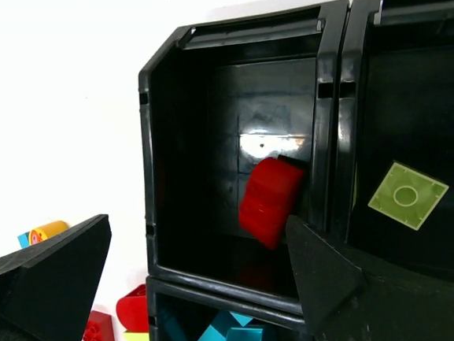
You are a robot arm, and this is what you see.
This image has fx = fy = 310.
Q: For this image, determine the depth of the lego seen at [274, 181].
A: Estimated at 8.6 inches.
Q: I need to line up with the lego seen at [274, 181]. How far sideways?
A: 2.1 inches to the right, roughly.
